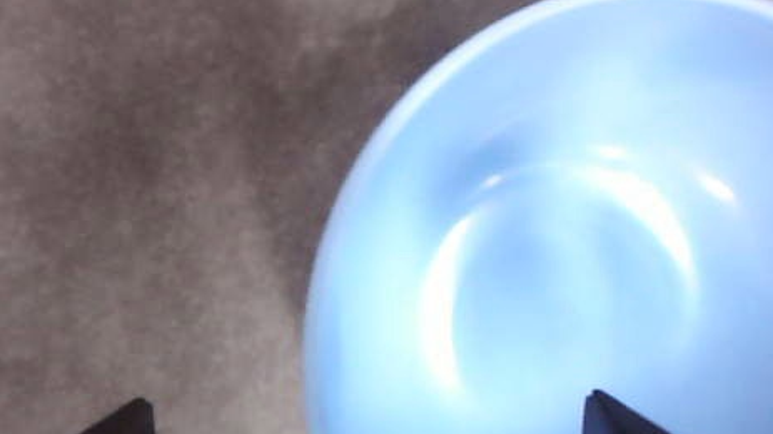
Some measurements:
the blue bowl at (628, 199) lateral side relative to the gripper	right
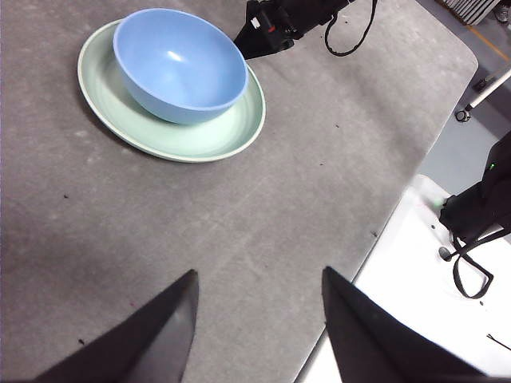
the blue bowl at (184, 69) lateral side relative to the gripper	left
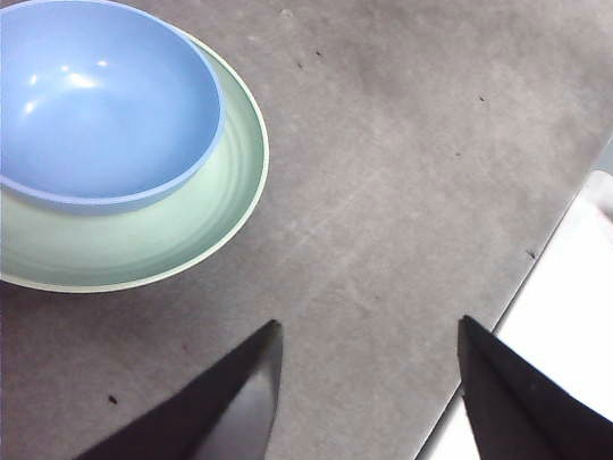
the blue bowl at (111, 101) lateral side relative to the gripper	left
